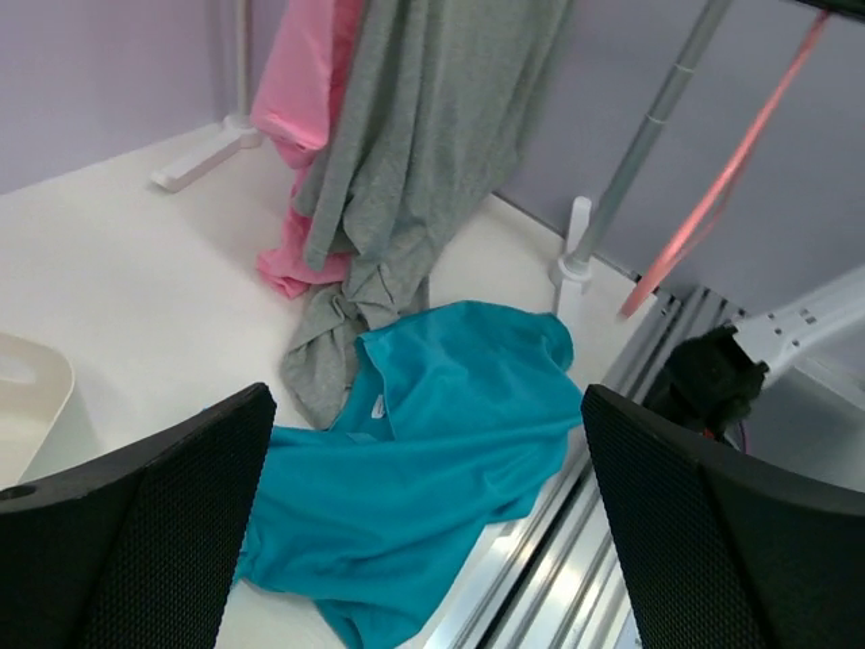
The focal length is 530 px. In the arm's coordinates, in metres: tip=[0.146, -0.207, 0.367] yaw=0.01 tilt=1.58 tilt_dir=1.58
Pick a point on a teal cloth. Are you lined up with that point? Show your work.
Teal cloth: at (442, 446)
Going straight down, the gripper lands at: (334, 645)
Gap right in the picture: about 0.075 m
Gap up in the picture: about 0.154 m
Picture right, in the arm's axes = (cos(yaw), sin(yaw)) = (cos(0.01), sin(0.01)) = (1.000, 0.010)
Picture up, in the arm's axes = (-sin(yaw), cos(yaw)) = (-0.010, 1.000)
Move = gap right * picture right + gap up * picture up = 0.075 * (1.000, 0.010) + 0.154 * (-0.010, 1.000) = (0.073, 0.155) m
Target = tip + move = (0.146, -0.207) + (0.073, 0.155) = (0.219, -0.052) m
Distance to move = sqrt(0.073^2 + 0.155^2) = 0.171 m
Lined up (within 0.02 m)? 0.171 >= 0.02, so no
